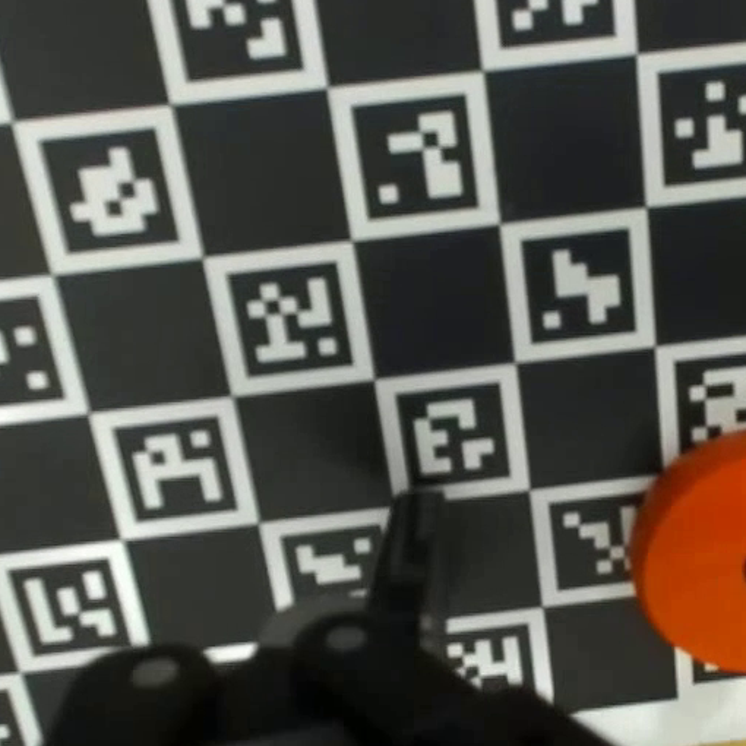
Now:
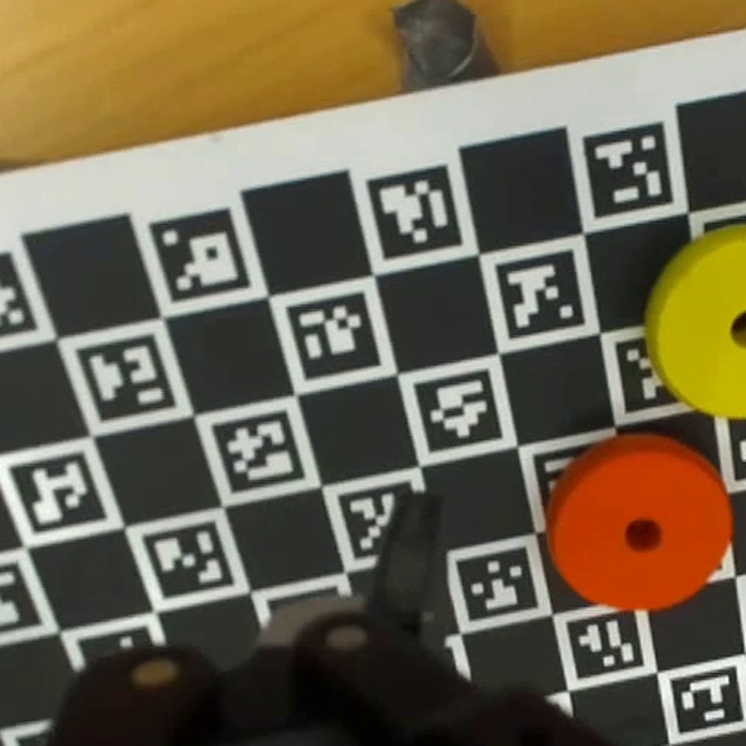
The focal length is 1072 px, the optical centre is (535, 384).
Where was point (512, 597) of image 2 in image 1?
[735, 153]
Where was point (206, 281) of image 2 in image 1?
out of view
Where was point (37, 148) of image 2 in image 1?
out of view
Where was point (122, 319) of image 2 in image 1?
out of view
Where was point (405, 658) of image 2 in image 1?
on the gripper
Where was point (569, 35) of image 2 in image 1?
out of view
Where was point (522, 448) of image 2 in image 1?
out of view
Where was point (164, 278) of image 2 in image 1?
out of view
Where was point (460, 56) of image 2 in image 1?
out of view
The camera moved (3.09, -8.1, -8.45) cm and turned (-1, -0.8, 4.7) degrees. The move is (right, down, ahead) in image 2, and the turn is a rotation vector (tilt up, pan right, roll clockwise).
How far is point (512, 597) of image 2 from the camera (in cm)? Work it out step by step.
Same point in image 1: (735, 153)
Lens distortion: small
Corrected for the turn = (735, 153) rotated by (1, 0.8, -4.7) degrees = (731, 116)
Shift in y = 116 - 597 = -481 px
Pixels from centre = 116 - 384 = -268 px
Depth = (focal length * move down - pixels from centre * move ahead) / shift = (1072 * (-8.1) - (-268) * (-8.45)) / (-481) = (-8683.2 - 2264.6) / (-481) = -10947.8 / (-481) = 22.8 cm
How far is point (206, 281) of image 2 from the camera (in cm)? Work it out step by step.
Same point in image 1: out of view, so can't triangulate
Depth ~ 19.8 cm
